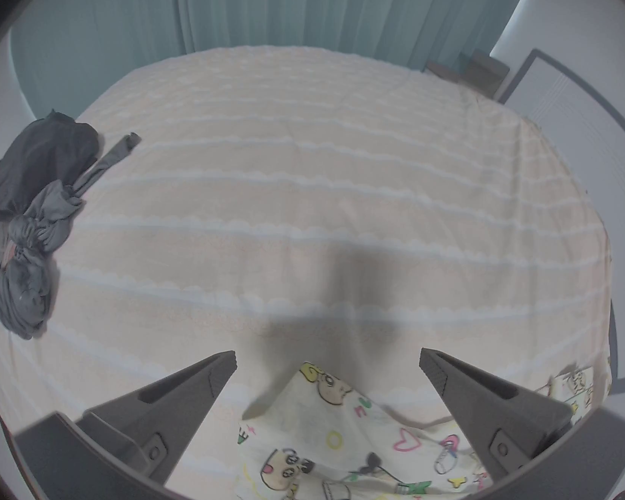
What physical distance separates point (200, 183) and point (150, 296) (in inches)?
5.77

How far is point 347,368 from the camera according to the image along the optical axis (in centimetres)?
14.8

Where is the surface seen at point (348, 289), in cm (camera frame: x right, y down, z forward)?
(3.4, 3.7, 17.9)

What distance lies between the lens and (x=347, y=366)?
0.487 feet

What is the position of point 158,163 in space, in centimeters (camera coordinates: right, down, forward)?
(-23.5, -13.2, 24.2)

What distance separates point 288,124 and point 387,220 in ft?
0.757

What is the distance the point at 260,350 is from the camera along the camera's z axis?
151 millimetres

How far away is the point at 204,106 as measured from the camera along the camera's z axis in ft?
1.050

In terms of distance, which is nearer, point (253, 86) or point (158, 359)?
point (158, 359)

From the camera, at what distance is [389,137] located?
30.5 centimetres

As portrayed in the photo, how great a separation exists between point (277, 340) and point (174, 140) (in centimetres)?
34.8

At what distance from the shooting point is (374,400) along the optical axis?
13.6 cm

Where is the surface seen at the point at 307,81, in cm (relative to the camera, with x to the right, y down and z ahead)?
(-2.1, -42.2, 40.1)

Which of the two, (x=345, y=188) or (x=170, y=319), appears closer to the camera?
(x=170, y=319)

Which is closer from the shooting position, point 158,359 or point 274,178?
point 158,359

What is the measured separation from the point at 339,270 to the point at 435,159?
11.25 inches

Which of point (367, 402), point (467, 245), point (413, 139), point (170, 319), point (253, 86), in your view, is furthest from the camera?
point (253, 86)

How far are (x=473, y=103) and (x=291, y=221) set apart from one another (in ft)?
2.732

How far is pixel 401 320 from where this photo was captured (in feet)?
0.553

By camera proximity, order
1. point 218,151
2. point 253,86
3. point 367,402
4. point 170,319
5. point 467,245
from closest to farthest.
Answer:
point 367,402
point 170,319
point 467,245
point 218,151
point 253,86

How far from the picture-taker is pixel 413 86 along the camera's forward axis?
49.0 centimetres

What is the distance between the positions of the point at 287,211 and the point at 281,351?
0.463 feet

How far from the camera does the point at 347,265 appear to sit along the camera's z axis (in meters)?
0.190
